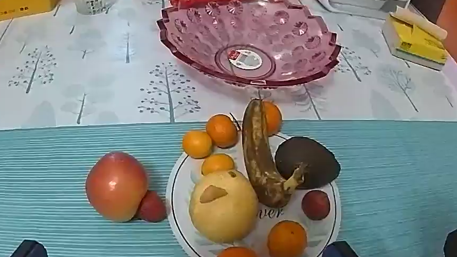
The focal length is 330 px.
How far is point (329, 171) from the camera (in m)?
0.338
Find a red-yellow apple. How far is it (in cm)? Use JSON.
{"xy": [117, 185], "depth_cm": 30.4}
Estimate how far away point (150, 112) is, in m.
0.438
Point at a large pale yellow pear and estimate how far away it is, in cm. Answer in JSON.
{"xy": [222, 206], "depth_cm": 29.3}
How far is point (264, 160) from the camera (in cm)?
34.9
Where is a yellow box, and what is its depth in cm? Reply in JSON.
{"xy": [21, 0], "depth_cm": 60.2}
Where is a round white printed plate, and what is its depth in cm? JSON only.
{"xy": [328, 232], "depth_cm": 32.9}
